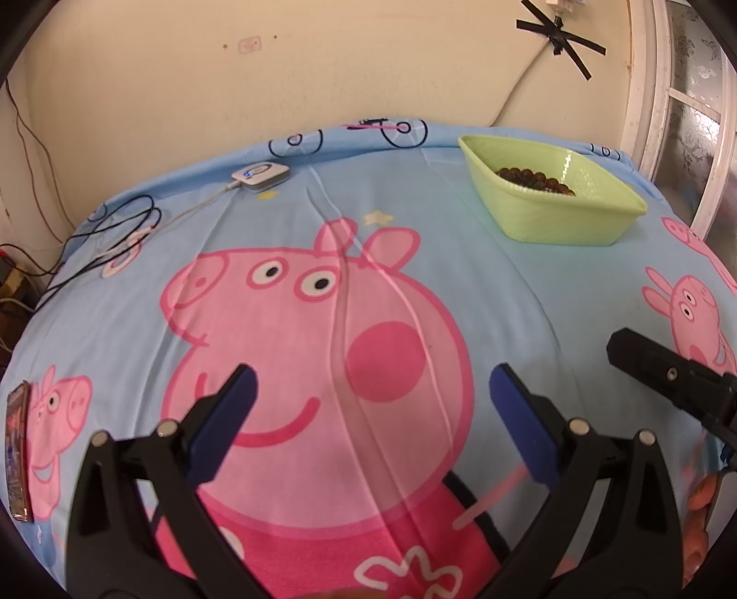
(1) Report the point-to-point distance between pixel (371,170) and the beige wall @ (323,69).
Solution: That's roughly 18.5 centimetres.
(2) what is distance of pixel (159,268) to the camera
Solution: I'd estimate 22.3 centimetres.
(3) How much distance separates the camera from the light green plastic basket @ (585,221)?
Solution: Around 17.8 centimetres.
(4) Of the beige wall @ (323,69) and the blue cartoon-pig bedsheet @ (415,231), is the latter farther from the camera?
Solution: no
(5) From the camera's point of view, how much farther is the blue light @ (248,174) than pixel (314,302)?
Solution: The blue light @ (248,174) is 15.9 centimetres farther back.
(6) Looking at this photo, is pixel (371,170) or pixel (589,334) farther from where the picture was taken?
Solution: Pixel (371,170), by depth.
(7) Please give distance of pixel (314,302) from the blue cartoon-pig bedsheet @ (415,231).
Solution: It's about 10.4 centimetres.
(8) Please report how much more distance separates the camera from pixel (282,323) than from pixel (538,351).
Solution: Approximately 2.9 centimetres.
